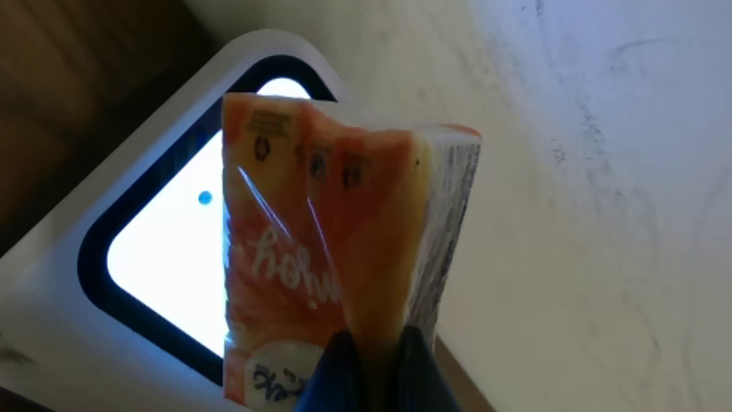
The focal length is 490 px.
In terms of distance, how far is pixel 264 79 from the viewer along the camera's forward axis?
0.135 meters

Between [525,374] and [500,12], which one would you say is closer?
[500,12]

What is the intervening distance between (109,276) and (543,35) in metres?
0.157

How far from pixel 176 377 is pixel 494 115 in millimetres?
154

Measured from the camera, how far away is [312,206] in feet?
0.293

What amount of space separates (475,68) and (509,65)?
14mm

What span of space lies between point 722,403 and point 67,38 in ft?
1.296

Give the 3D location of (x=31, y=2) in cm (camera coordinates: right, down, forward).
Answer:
(-11.6, -7.1, 16.8)

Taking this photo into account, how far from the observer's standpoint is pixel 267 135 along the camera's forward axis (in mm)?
94

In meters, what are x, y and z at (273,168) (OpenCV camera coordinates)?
(-0.018, -0.007, 0.094)

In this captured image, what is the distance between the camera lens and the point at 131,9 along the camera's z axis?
7.75 inches

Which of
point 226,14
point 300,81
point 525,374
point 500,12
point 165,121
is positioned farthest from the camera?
point 525,374

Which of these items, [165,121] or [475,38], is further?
[475,38]

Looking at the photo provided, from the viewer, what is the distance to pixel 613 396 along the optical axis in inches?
13.62

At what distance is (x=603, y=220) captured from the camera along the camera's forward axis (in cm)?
22.9

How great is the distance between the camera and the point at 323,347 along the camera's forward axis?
96mm

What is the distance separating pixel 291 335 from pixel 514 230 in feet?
0.604

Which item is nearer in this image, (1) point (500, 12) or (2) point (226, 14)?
(1) point (500, 12)

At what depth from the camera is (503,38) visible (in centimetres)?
17.9

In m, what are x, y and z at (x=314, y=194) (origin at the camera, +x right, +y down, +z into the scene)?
(-0.009, -0.002, 0.088)

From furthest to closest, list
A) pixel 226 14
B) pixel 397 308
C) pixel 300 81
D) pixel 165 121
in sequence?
pixel 226 14
pixel 300 81
pixel 165 121
pixel 397 308

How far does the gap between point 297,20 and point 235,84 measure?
91 mm

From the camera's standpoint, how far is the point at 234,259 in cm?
10.3
